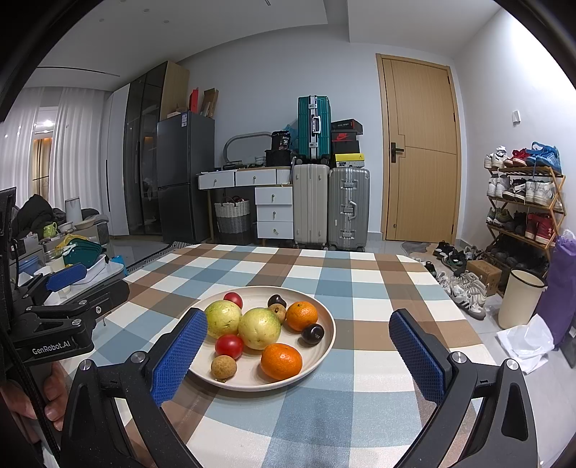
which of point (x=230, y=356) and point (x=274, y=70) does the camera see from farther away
In this photo, of point (x=230, y=356) and point (x=274, y=70), the more distant one is point (x=274, y=70).
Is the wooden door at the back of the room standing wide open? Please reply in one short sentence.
No, the wooden door is closed.
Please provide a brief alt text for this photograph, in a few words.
Plate of assorted fruit on a checked tablecloth
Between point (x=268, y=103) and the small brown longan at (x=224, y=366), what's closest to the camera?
Of point (x=268, y=103) and the small brown longan at (x=224, y=366), the shallower in depth is the small brown longan at (x=224, y=366).
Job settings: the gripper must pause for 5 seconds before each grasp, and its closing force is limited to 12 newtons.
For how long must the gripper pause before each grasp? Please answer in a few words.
5 seconds
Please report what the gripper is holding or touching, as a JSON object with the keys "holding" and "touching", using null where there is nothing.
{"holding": null, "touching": null}
